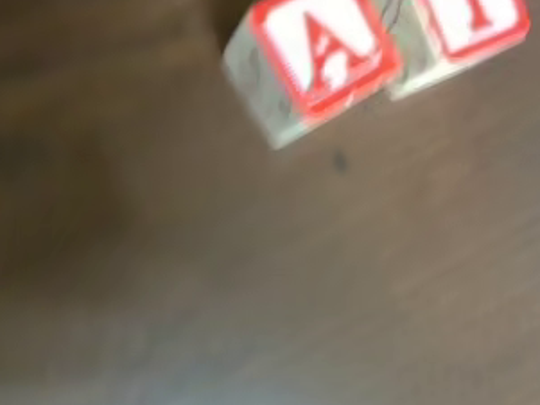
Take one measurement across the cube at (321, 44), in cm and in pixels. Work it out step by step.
Physical size ~ 4.1 cm
Endpoints: (239, 91), (377, 14)
Apparent size = sqrt((377 - 239)**2 + (91 - 14)**2) = 158 px
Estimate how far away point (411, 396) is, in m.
0.18
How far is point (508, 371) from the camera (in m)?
0.19
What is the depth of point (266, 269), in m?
0.17
